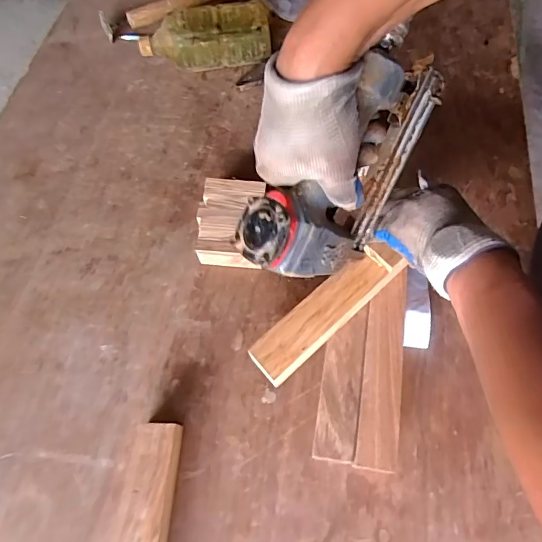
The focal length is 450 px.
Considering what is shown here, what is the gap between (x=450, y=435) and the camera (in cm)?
51.4

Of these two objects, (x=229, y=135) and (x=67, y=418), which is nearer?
(x=67, y=418)

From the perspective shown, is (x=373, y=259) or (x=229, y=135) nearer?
(x=373, y=259)

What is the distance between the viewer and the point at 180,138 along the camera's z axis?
68.8 centimetres

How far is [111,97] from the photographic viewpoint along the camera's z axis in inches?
28.34

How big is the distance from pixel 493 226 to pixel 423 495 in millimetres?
349

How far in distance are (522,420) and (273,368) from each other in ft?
0.820

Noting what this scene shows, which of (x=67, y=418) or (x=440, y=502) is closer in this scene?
(x=440, y=502)

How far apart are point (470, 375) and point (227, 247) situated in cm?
33.3

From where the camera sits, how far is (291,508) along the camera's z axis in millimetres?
500

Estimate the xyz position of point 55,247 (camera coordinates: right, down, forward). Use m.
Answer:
(-0.282, -0.035, 0.621)

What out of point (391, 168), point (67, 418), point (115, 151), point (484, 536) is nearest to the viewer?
point (391, 168)

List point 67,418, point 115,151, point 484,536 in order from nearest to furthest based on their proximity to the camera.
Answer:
point 484,536 → point 67,418 → point 115,151

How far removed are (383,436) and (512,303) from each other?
216mm

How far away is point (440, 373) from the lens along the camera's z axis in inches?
21.23

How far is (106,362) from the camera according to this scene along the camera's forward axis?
566 mm

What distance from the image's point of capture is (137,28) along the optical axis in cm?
75.5

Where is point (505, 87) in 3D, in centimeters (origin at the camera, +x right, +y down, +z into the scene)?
(39.2, -30.7, 68.3)

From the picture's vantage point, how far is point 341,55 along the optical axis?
0.284m

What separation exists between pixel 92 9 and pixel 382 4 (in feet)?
2.348

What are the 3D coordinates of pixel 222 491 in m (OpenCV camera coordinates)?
(-0.047, 0.229, 0.510)

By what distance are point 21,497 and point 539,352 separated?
0.519 m

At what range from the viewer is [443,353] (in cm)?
54.7
